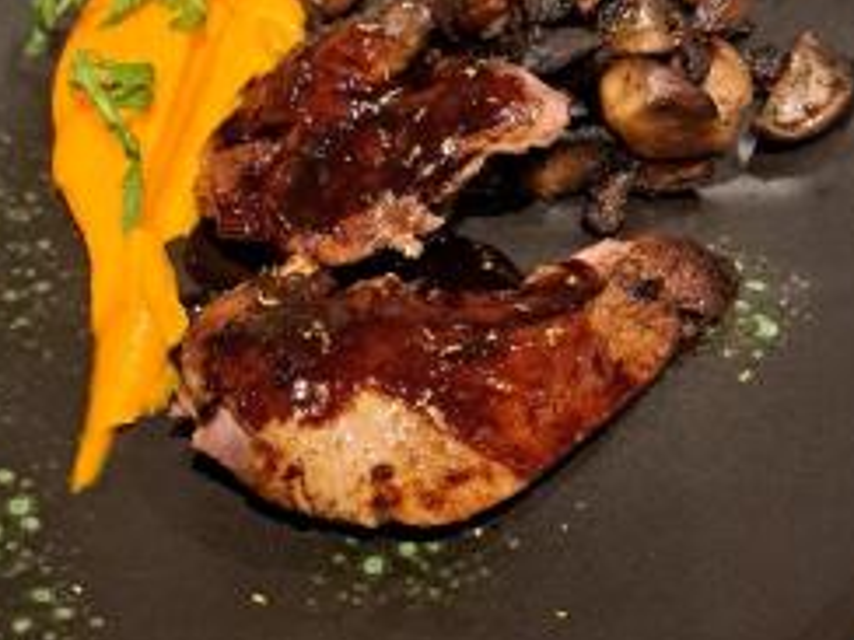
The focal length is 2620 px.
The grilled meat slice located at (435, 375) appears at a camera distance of 22.5 inches.
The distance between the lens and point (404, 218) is 24.0 inches.
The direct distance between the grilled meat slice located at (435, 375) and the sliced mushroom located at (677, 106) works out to 4.1 inches.
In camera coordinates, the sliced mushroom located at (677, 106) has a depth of 24.8 inches.
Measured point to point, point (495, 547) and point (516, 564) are 0.3 inches apart.
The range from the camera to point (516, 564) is 22.1 inches.
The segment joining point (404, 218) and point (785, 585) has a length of 5.0 inches.
